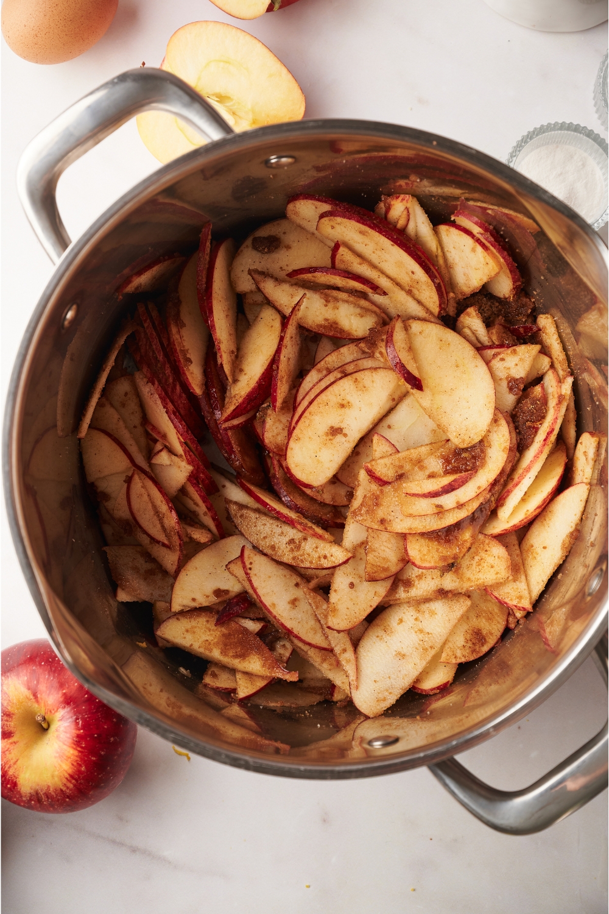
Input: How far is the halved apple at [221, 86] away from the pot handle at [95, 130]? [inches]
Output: 4.4 in
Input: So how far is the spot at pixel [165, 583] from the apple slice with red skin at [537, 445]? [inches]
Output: 7.1 in
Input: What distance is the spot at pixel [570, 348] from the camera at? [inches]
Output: 14.8 in
